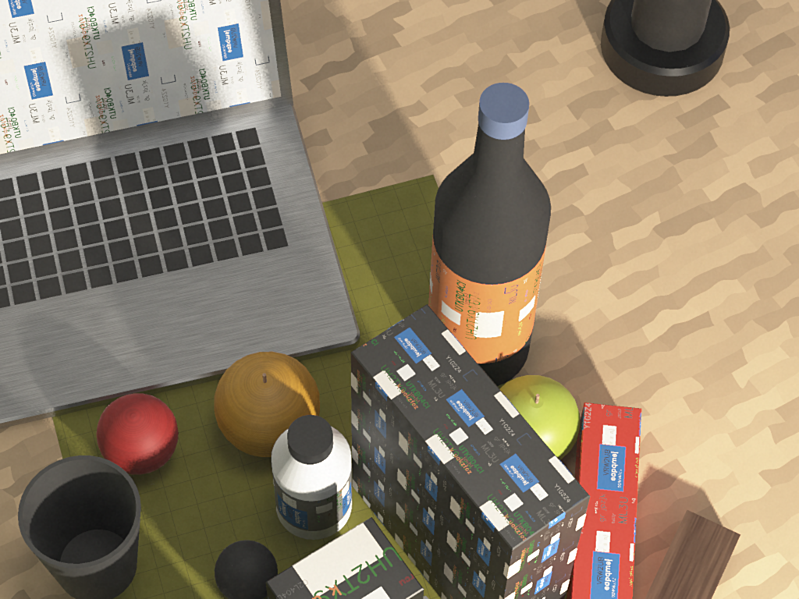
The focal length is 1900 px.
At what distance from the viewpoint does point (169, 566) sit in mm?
1310

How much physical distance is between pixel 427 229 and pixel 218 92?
0.635 feet

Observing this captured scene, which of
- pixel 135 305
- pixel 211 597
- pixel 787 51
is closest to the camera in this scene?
pixel 211 597

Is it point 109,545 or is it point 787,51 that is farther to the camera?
point 787,51

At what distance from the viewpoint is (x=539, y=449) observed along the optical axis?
1.14 m

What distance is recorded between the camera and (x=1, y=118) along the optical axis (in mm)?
1433

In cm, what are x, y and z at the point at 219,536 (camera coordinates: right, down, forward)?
(-12.5, 16.4, 132.2)

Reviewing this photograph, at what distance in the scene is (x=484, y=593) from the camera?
120.3cm

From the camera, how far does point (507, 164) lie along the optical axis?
46.14 inches

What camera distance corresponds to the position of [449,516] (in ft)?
3.87

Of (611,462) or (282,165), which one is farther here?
(282,165)

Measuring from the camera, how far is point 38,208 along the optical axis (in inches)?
56.63

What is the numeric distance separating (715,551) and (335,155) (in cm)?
43.1

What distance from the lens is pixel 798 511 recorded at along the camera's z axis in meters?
1.34

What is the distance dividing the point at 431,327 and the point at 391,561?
0.509 ft

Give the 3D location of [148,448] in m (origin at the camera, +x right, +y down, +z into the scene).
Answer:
(-0.172, 0.102, 1.304)

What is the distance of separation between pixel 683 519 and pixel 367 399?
0.26 meters
